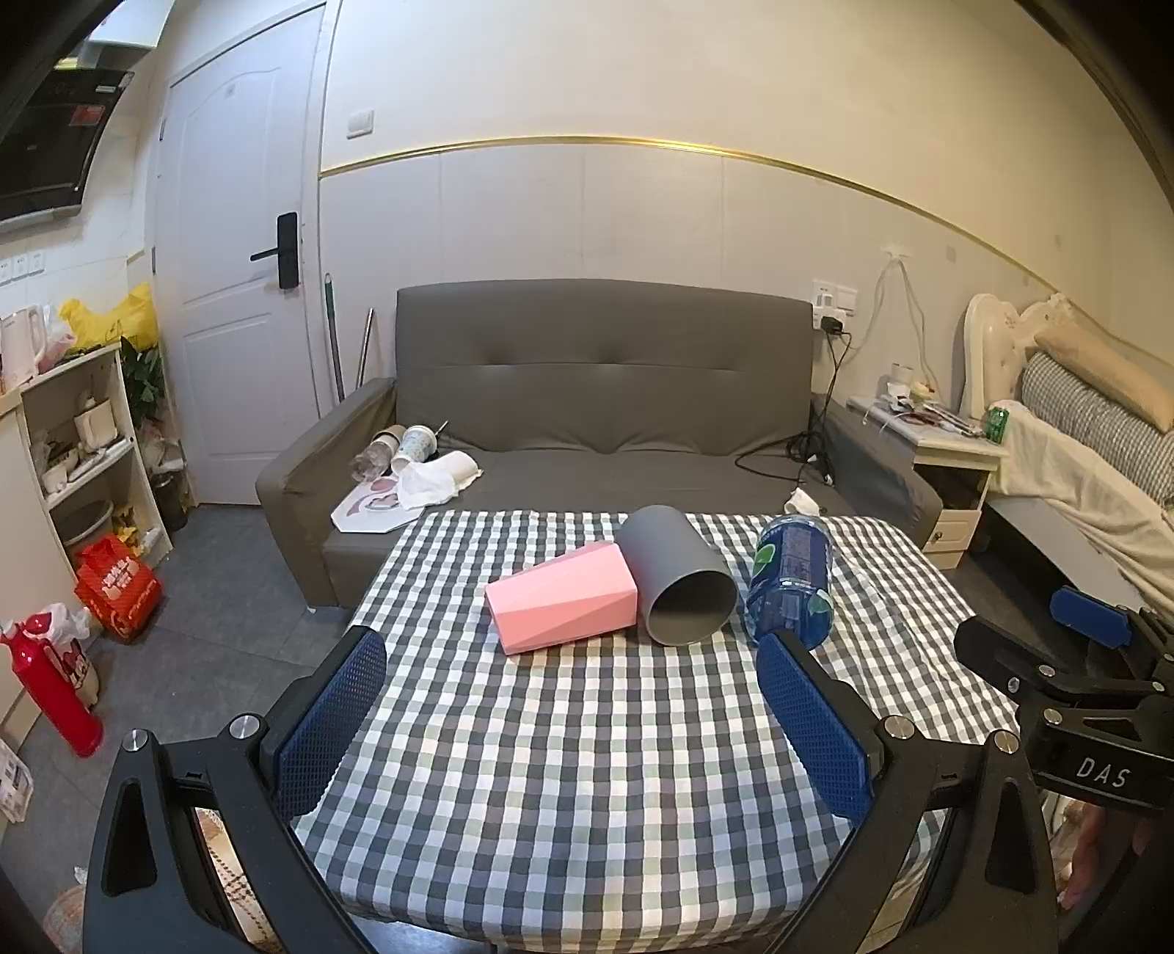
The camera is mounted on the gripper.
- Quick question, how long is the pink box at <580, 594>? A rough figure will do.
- Around 4 inches, longest side.
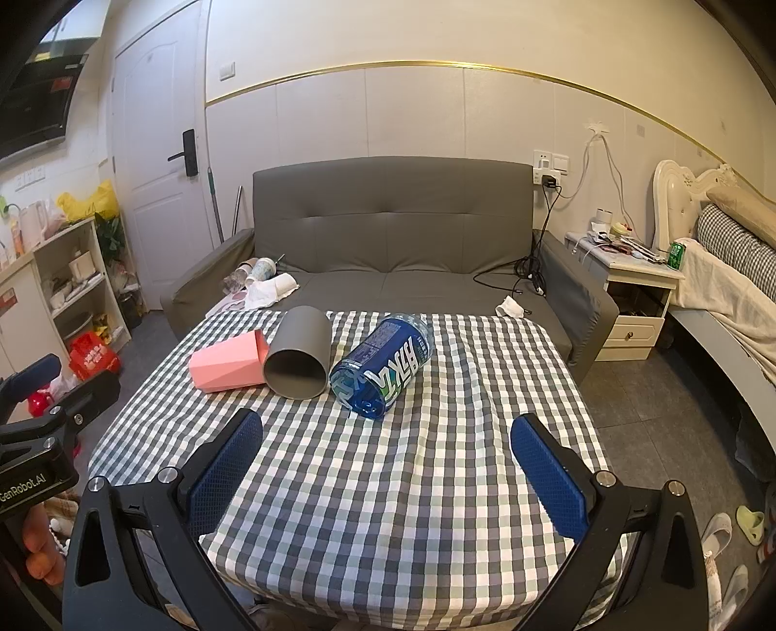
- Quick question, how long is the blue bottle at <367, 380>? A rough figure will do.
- Around 5 inches, longest side.
